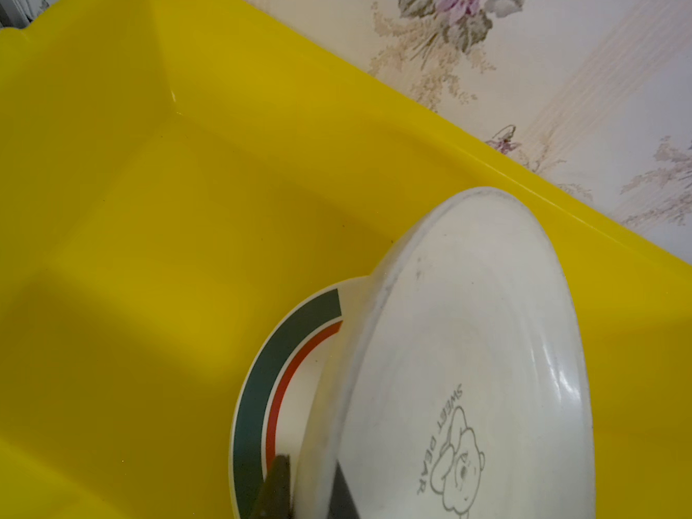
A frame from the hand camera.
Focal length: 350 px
### With respect to the picture, does the yellow bin seen at [84, 238] head down or up to reach the bear plate seen at [461, 372]?
Down

### Which side of the image would the bear plate seen at [461, 372] move toward on its way to the striped plate seen at [262, 399], the left or the right?
Left

### Someone wants to drag the yellow bin seen at [84, 238] to the striped plate seen at [262, 399]. Do they drag it right or left in the picture?
Right

### To land on the yellow bin seen at [84, 238], should the striped plate seen at [262, 399] move up or down on screen?
Up

